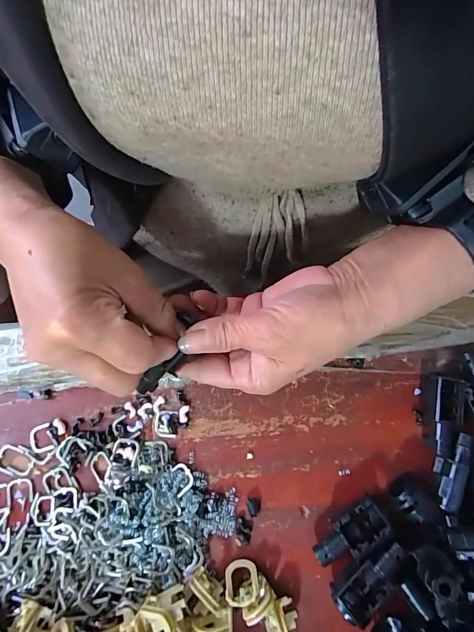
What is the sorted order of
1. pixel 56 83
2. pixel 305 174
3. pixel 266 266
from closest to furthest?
pixel 56 83
pixel 305 174
pixel 266 266

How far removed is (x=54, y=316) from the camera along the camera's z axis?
14.6 cm

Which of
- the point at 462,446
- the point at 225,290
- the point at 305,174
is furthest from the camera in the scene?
the point at 225,290

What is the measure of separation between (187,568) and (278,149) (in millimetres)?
258

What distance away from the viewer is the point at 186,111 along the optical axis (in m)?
0.139

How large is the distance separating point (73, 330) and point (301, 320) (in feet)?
0.346

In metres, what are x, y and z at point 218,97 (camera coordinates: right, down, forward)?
(-0.007, -0.085, 0.132)

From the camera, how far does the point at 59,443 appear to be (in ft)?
0.814

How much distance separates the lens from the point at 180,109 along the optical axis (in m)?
0.139

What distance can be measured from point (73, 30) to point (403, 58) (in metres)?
0.118

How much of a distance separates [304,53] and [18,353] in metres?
0.255

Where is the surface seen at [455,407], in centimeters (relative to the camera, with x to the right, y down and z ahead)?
(15.2, 6.3, 23.7)

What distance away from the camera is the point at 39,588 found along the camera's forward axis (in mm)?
219

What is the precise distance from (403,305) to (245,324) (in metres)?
0.083

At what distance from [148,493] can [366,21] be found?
0.873 ft

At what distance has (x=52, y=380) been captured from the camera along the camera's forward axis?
25.3 cm

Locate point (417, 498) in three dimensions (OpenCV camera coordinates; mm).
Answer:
(114, 115, 216)

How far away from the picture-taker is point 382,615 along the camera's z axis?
0.216 meters

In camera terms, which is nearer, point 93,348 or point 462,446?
point 93,348

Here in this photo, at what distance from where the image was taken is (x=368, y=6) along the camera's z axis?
108mm

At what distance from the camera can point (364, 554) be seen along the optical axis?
216mm

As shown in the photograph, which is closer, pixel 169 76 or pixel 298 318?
pixel 169 76

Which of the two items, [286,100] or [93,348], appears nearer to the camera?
[286,100]
